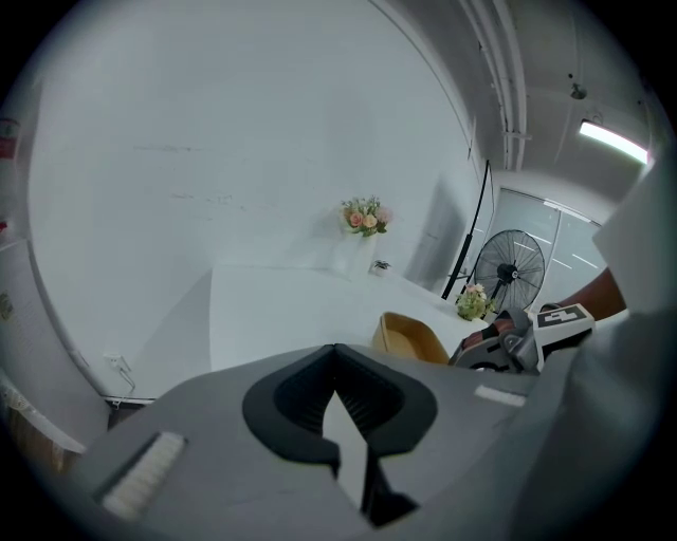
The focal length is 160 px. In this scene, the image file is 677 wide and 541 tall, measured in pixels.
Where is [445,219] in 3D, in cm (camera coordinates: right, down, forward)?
(102.3, -42.7, 125.0)

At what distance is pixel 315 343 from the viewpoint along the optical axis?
0.855ft

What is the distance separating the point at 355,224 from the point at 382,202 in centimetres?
31.8

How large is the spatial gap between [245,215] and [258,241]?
87mm

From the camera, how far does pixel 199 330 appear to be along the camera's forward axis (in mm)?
426

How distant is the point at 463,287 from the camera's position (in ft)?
5.917

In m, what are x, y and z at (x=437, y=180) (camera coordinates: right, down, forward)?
(0.730, -0.605, 0.926)

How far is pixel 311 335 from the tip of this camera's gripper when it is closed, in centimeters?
19.1

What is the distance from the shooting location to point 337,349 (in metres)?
0.099

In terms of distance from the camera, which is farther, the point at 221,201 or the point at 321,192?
the point at 321,192

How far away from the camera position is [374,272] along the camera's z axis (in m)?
0.783

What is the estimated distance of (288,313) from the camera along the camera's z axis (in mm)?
320

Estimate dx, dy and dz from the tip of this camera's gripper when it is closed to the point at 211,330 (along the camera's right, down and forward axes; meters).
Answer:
(-0.207, 0.052, 0.101)

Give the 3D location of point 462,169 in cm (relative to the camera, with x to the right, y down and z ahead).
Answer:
(126.8, -94.9, 116.8)

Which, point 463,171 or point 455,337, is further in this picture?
point 463,171

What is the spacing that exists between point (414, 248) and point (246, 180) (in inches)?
41.58

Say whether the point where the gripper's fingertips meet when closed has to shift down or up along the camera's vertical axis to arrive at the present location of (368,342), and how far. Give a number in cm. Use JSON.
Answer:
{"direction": "down", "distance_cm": 10.2}

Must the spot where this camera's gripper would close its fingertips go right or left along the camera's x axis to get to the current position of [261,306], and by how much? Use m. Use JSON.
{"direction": "left", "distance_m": 0.158}

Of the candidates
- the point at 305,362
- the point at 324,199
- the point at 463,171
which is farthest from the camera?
the point at 463,171

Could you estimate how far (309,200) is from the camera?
0.494 m

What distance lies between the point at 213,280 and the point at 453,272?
1.292 m

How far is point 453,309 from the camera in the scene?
0.606 metres

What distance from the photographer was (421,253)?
1163 mm

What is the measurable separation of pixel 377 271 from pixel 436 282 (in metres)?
1.465

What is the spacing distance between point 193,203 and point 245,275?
0.236 m

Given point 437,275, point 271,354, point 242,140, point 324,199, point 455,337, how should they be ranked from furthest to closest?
point 437,275
point 324,199
point 455,337
point 242,140
point 271,354

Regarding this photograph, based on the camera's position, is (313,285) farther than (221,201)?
Yes
